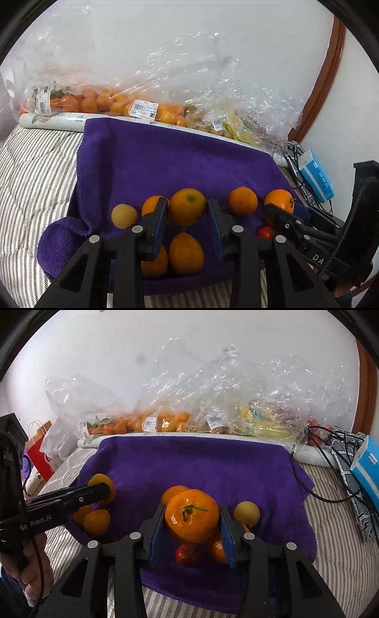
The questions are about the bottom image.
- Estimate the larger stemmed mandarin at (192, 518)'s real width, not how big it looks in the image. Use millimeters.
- 40 millimeters
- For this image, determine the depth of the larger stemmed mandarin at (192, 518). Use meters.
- 0.098 meters
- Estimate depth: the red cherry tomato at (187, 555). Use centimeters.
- 11.3 centimeters
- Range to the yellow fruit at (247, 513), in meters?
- 0.131 meters
